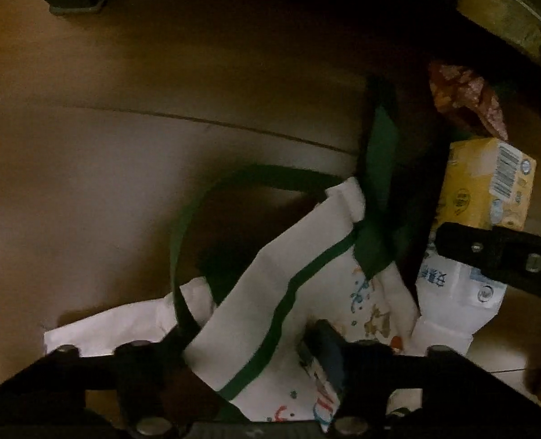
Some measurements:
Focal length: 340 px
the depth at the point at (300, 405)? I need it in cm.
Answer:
12.1cm
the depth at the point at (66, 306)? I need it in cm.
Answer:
17.7cm
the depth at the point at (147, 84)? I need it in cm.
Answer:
16.6cm
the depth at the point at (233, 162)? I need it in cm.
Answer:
18.1cm
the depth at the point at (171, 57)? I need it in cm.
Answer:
16.5cm
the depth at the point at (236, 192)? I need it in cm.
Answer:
18.3cm
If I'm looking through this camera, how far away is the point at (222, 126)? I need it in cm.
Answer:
17.7cm
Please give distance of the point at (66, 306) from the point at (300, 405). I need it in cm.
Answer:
15.3cm
